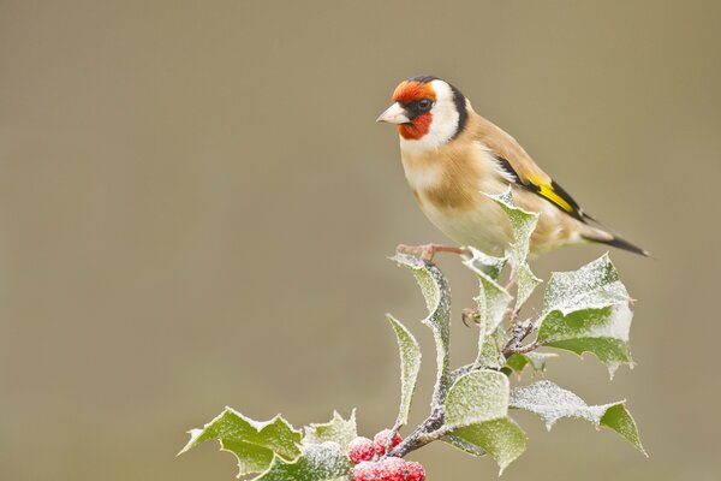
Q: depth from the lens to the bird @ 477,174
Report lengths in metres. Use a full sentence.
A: The bird @ 477,174 sits 0.629 m from the camera.
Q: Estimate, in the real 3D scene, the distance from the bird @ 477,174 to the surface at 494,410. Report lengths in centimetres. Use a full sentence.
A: distance from the bird @ 477,174 to the surface at 494,410 is roughly 30.5 cm
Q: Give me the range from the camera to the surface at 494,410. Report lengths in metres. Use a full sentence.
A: Relative to the camera, the surface at 494,410 sits at a depth of 0.332 m.
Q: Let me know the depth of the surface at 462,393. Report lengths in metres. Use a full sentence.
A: Seen from the camera, the surface at 462,393 lies at a depth of 0.338 m.
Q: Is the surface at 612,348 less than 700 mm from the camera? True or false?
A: True
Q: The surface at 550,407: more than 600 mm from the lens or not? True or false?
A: False
